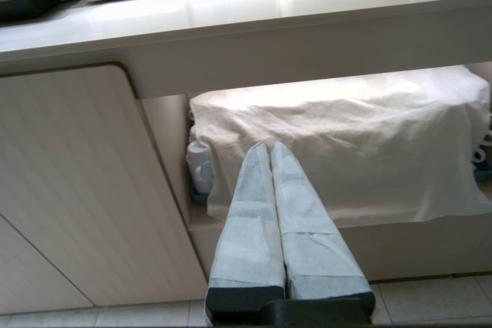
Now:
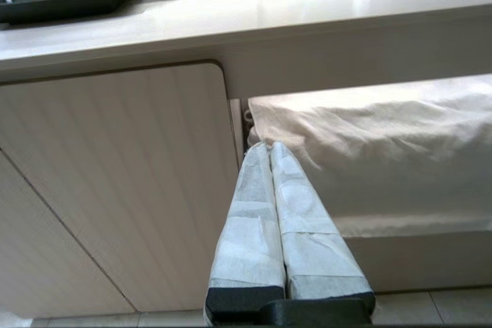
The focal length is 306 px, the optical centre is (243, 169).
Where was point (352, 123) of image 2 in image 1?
[285, 121]
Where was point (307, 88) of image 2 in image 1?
[210, 87]
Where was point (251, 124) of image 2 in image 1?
[193, 123]
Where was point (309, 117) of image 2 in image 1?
[244, 116]
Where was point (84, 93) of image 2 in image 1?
[0, 94]
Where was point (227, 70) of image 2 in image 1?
[132, 71]
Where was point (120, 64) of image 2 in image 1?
[30, 67]
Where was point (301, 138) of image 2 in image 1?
[236, 135]
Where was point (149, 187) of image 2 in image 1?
[80, 182]
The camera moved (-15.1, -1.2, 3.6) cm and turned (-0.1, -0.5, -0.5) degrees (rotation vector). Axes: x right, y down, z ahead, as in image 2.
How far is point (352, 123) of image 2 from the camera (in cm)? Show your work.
In image 1: (285, 121)
Lens distortion: small
With the camera's turn undone = (285, 121) rotated by (0.1, 0.5, 0.5) degrees = (288, 121)
Shift in x = 288 - 352 = -64 px
Pixels from centre = 288 - 243 = 45 px
Depth = (focal length * move right - pixels from centre * move ahead) / shift = (306 * (-15.1) - 45 * 3.6) / (-64) = (-4620.6 - 162) / (-64) = -4782.6 / (-64) = 74.7 cm
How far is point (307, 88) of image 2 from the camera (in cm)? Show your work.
In image 1: (210, 87)
Lens distortion: small
With the camera's turn undone = (210, 87) rotated by (0.1, 0.5, 0.5) degrees = (213, 86)
Shift in x = 213 - 307 = -94 px
Pixels from centre = 213 - 243 = -30 px
Depth = (focal length * move right - pixels from centre * move ahead) / shift = (306 * (-15.1) - (-30) * 3.6) / (-94) = (-4620.6 - (-108)) / (-94) = -4512.6 / (-94) = 48.0 cm
